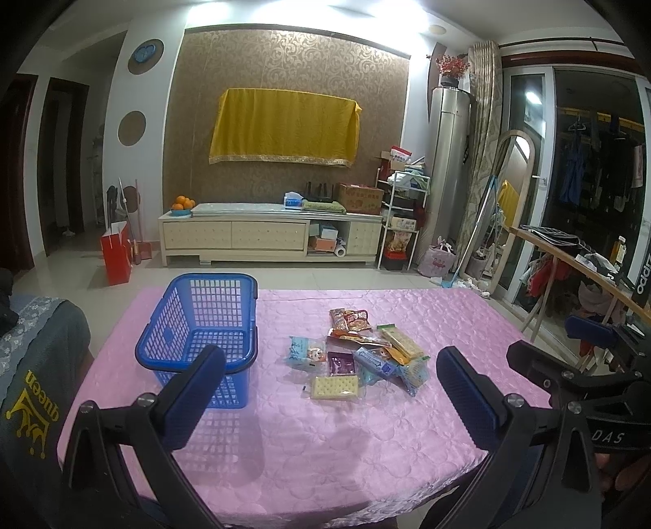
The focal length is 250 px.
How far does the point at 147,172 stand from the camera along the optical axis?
1.53 m

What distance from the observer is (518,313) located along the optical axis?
5.130ft

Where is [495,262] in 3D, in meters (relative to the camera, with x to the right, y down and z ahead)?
(1.838, -0.114, 2.319)

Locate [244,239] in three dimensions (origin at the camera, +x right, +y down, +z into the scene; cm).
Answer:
(-60.7, -23.8, 169.1)

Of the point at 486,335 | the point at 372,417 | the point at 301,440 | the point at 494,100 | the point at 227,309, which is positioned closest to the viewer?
the point at 301,440

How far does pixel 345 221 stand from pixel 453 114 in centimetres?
133.9

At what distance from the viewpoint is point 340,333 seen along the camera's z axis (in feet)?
1.77

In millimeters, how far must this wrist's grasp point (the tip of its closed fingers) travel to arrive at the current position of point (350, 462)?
275

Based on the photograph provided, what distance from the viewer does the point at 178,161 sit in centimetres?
160.9

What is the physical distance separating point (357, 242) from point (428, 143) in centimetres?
109.7

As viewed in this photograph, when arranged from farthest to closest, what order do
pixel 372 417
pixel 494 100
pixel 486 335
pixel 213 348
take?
pixel 494 100
pixel 486 335
pixel 372 417
pixel 213 348

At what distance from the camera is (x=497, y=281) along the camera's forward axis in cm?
172.9

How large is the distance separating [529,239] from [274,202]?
1.83m

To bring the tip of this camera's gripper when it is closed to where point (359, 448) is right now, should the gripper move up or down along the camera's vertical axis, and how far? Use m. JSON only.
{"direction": "down", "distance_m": 0.223}

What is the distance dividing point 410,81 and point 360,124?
2.372ft

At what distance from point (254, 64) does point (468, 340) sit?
224.1cm

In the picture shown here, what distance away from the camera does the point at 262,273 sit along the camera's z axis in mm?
1694

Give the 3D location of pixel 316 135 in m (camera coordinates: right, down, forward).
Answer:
(-0.107, -1.081, 1.743)

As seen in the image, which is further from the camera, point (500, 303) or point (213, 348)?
point (500, 303)

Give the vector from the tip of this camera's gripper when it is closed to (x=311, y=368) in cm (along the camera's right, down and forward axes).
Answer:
(-3.5, 14.4, 31.4)

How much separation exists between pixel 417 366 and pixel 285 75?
213.1 cm

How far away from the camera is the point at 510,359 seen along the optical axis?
105 millimetres

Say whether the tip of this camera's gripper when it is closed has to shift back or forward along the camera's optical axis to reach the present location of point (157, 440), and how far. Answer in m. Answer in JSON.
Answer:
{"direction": "back", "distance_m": 0.085}

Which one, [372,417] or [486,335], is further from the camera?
[486,335]

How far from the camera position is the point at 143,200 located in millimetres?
1607

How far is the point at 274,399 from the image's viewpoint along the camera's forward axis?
36.6 cm

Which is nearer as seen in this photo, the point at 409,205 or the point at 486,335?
the point at 486,335
